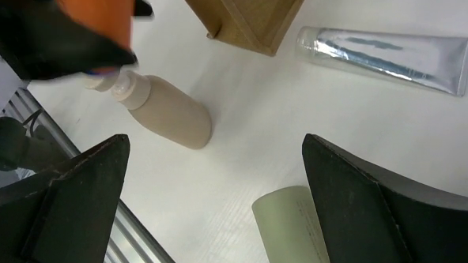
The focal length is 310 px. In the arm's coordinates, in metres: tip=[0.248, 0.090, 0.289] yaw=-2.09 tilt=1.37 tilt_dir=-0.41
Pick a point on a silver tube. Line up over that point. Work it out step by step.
Silver tube: pixel (430, 61)
Going straight down, the gripper lands at: (322, 211)
Gap right in the image ~ 0.153 m
Gap up in the image ~ 0.155 m
Image right, in the arm's axes = (cos(yaw), sin(yaw)) = (cos(-2.09), sin(-2.09)) = (-0.496, -0.868)
Image up, in the arm's axes = (-sin(yaw), cos(yaw)) = (0.868, -0.496)
Move = gap right * image right + gap up * image up = 0.153 * (-0.496, -0.868) + 0.155 * (0.868, -0.496) = (0.059, -0.210) m
Target = tip + move = (0.248, 0.090) + (0.059, -0.210) = (0.307, -0.120) m
Distance to move = sqrt(0.059**2 + (-0.210)**2) = 0.218 m
Already lined up (within 0.02 m)? 0.218 >= 0.02, so no
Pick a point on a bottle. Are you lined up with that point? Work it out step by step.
Bottle: pixel (163, 109)
Going straight down, the gripper lands at: (322, 211)
Gap right in the image ~ -0.160 m
Gap up in the image ~ 0.123 m
Image right, in the arm's axes = (cos(yaw), sin(yaw)) = (cos(-2.09), sin(-2.09)) = (-0.496, -0.868)
Image up, in the arm's axes = (-sin(yaw), cos(yaw)) = (0.868, -0.496)
Move = gap right * image right + gap up * image up = -0.160 * (-0.496, -0.868) + 0.123 * (0.868, -0.496) = (0.186, 0.078) m
Target = tip + move = (0.248, 0.090) + (0.186, 0.078) = (0.434, 0.168) m
Distance to move = sqrt(0.186**2 + 0.078**2) = 0.202 m
Lined up (within 0.02 m)? 0.202 >= 0.02, so no
